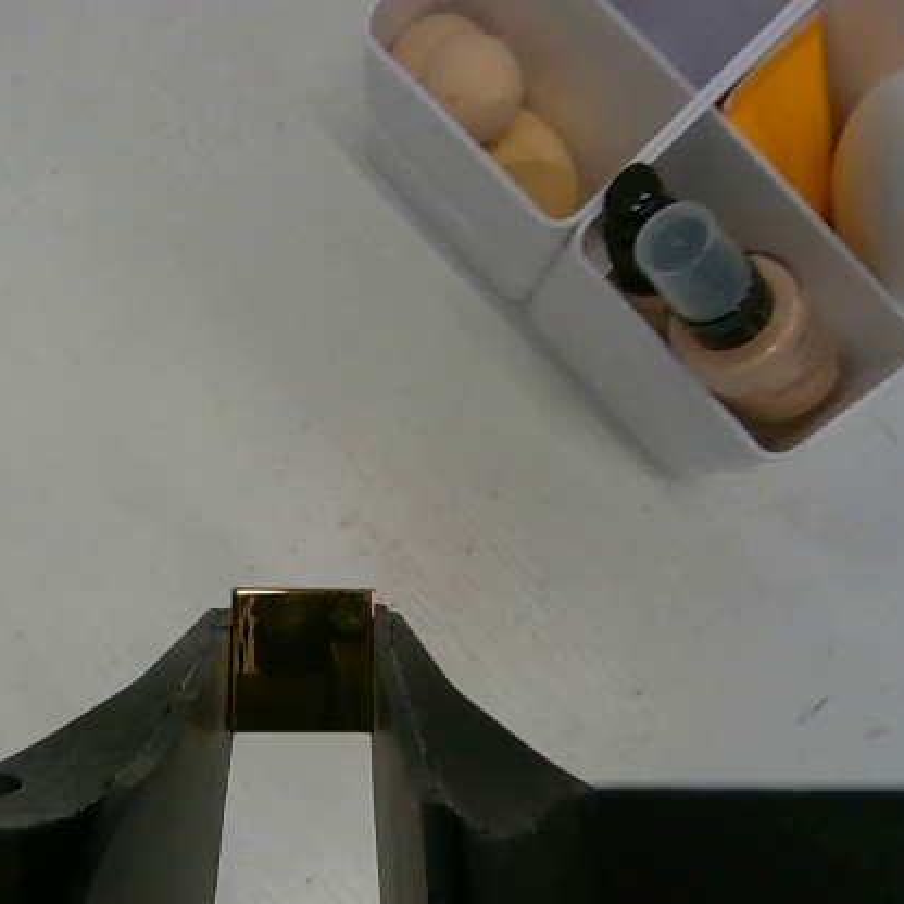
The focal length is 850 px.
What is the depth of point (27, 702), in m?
0.32
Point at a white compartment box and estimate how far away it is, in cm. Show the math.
Location: (613, 98)
Endpoints: (701, 90), (701, 470)
Size in pixels = 470 - 90 = 380 px
True size ≈ 11.7 cm
Depth = focal length · true size / size in pixels = 850 · 11.7 / 380 = 26.2 cm
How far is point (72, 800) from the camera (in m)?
0.07
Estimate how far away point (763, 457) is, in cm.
25.4
